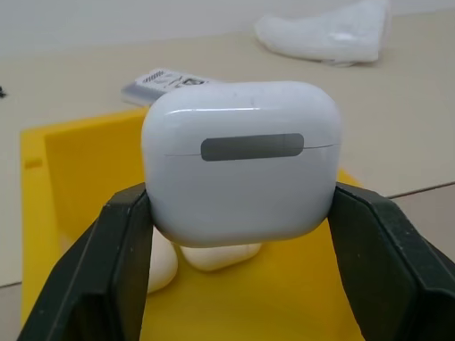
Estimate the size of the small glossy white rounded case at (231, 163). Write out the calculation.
Real size ≈ 4.8 cm
Endpoints: (145, 168), (338, 159)
Size in pixels = sqrt((338 - 145)^2 + (168 - 159)^2) = 193 px
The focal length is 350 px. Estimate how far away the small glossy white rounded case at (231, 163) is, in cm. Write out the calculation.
Distance = focal length * real size / size in pixels = 350 * 4.8 / 193 = 8.7 cm
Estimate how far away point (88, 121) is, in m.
0.170
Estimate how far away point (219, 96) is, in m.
0.084
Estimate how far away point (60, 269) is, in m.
0.067
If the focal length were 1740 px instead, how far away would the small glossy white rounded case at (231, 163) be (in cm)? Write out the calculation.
Distance = focal length * real size / size in pixels = 1740 * 4.8 / 193 = 43.3 cm
